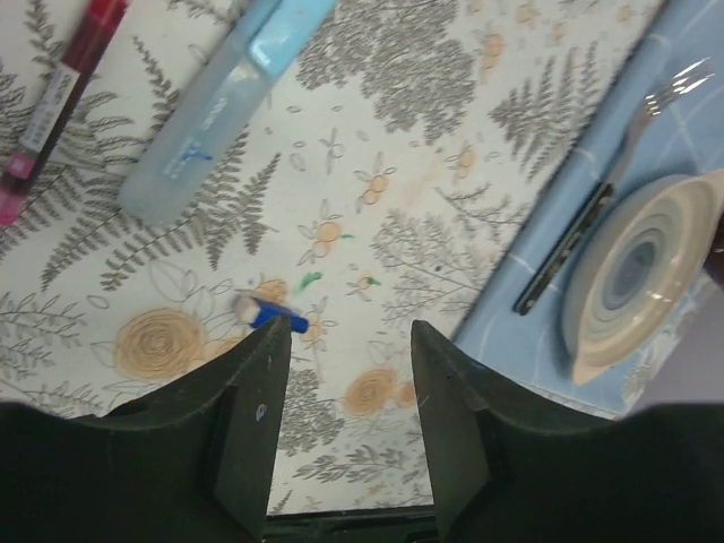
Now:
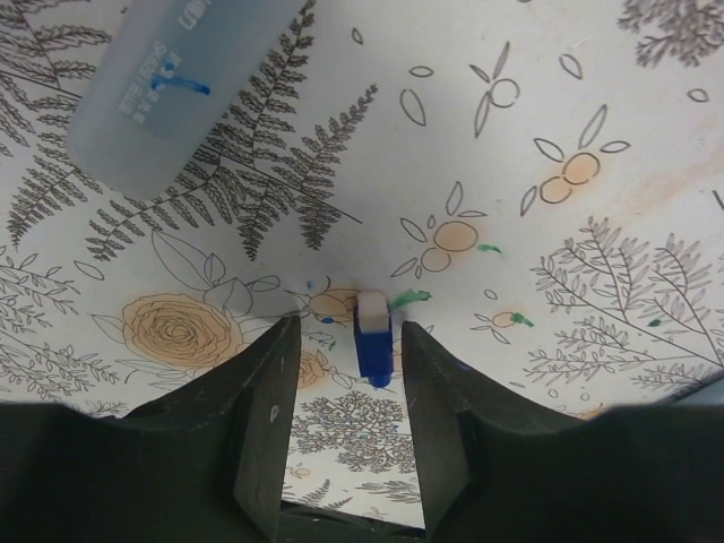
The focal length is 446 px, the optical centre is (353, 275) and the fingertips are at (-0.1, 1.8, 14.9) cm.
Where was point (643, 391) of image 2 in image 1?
[448, 319]
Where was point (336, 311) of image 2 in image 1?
[268, 298]
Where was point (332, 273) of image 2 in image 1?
[263, 270]
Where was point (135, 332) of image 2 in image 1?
[124, 352]
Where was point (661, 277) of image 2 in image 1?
[431, 238]
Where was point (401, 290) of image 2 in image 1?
[304, 274]
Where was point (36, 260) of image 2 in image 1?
[57, 301]
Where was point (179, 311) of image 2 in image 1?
[162, 324]
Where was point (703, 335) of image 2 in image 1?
[462, 271]
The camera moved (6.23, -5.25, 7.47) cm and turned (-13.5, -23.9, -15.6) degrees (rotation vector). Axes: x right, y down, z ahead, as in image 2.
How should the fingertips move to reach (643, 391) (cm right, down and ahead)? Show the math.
Same point in image 1: (448, 319)
Lens distortion: small
Without the rotation = (448, 319) rotated by (13.5, 23.9, 15.6) degrees = (669, 269)
Shift in y = 269 - 391 = -122 px
Pixels from centre = 269 - 275 = -6 px
Depth = (focal length × move down - pixels from centre × move ahead) / shift = (446 × (-5.25) - (-6) × 7.47) / (-122) = (-2341.5 - (-44.82)) / (-122) = -2296.68 / (-122) = 18.8 cm
Right of the camera ≈ 12.4 cm
Down from the camera ≈ 5.0 cm
Offset = (right, down, depth) - fingertips = (12.4, 5.0, 18.8) - (-0.1, 1.8, 14.9) = (12.5, 3.2, 3.9) cm
Between the fingers? no
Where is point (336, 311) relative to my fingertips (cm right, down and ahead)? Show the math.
Same point in image 1: (268, 298)
Lens distortion: small
Without the rotation = (268, 298) rotated by (13.5, 23.9, 15.6) degrees = (467, 193)
Shift in x = 467 - 336 = 131 px
Pixels from centre = 467 - 353 = 114 px
Depth = (focal length × move right - pixels from centre × move ahead) / shift = (446 × 6.23 - 114 × 7.47) / 131 = (2778.58 - 851.58) / 131 = 1927 / 131 = 14.7 cm
Right of the camera = (x - centre x) × depth / focal length = (336 - 353) × 14.7 / 446 = -0.6 cm
Down from the camera = (y - centre y) × depth / focal length = (311 - 275) × 14.7 / 446 = 1.2 cm
Offset = (right, down, depth) - fingertips = (-0.6, 1.2, 14.7) - (-0.1, 1.8, 14.9) = (-0.5, -0.6, -0.2) cm
Between the fingers? yes
